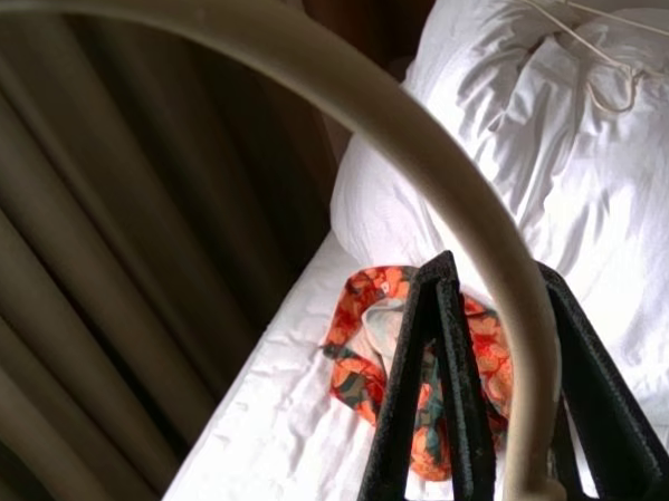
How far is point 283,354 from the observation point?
1.218 metres

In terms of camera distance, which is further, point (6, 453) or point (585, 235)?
point (6, 453)

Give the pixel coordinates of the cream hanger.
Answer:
(340, 45)

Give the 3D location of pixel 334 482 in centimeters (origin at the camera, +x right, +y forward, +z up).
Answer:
(0.0, 96.6, -31.6)

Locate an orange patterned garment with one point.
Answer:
[385, 346]

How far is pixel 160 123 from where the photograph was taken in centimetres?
188.9

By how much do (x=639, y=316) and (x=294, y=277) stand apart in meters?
1.454

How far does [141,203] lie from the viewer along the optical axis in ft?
5.985

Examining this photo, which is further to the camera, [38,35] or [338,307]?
[38,35]

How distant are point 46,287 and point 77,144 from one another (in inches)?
13.53

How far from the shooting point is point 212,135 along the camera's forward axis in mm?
1986

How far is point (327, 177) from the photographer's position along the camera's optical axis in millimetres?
2127

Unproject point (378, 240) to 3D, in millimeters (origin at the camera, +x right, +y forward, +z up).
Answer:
(74, 1196, 16)

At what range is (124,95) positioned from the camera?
187.5cm

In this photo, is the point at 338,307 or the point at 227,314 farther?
the point at 227,314

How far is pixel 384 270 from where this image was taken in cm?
113.1

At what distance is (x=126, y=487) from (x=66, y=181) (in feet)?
2.304

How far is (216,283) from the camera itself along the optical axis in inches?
78.58

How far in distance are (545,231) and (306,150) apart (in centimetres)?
129.8
